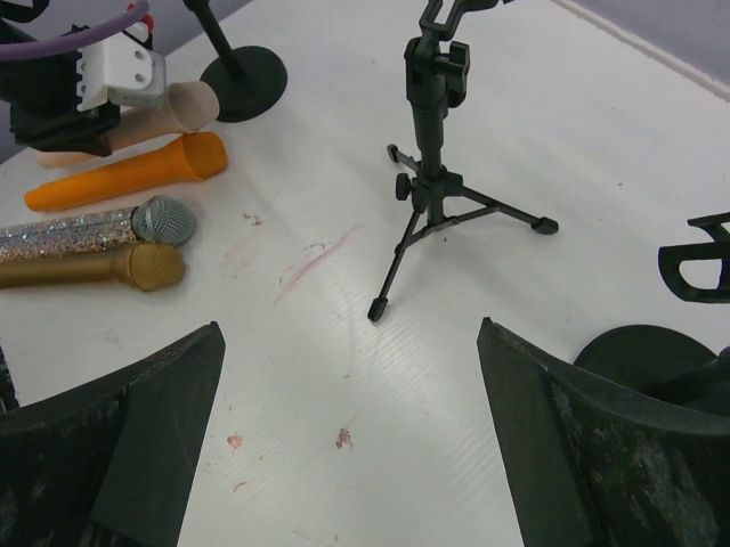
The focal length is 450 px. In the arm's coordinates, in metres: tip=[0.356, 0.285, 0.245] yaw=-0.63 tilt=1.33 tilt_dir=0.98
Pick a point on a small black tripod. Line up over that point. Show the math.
Small black tripod: at (437, 74)
Spot straight below the gripper: (407, 427)
Offset right in the image: about 0.040 m
Offset up in the image: about 0.159 m
Image right, in the arm's axes = (cos(yaw), sin(yaw)) = (cos(-0.63), sin(-0.63)) = (0.808, -0.589)
Image up, in the arm's axes = (-sin(yaw), cos(yaw)) = (0.589, 0.808)
Move = offset right * image right + offset up * image up = 0.040 * (0.808, -0.589) + 0.159 * (0.589, 0.808) = (0.126, 0.105) m
Target = tip + move = (0.356, 0.285) + (0.126, 0.105) = (0.482, 0.390) m
Distance to move = sqrt(0.126^2 + 0.105^2) = 0.164 m
Lined up to begin with (within 0.02 m)? 0.164 >= 0.02, so no
